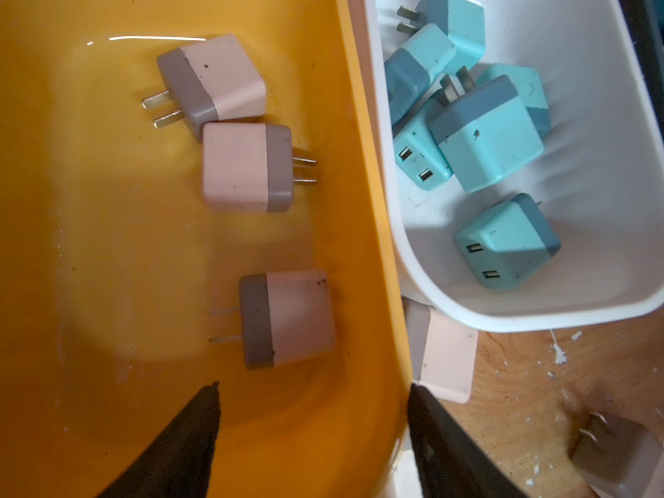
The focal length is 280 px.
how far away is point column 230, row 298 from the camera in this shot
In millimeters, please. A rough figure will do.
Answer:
150
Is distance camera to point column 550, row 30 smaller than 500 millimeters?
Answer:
yes
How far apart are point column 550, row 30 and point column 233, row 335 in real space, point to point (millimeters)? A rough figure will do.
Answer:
282
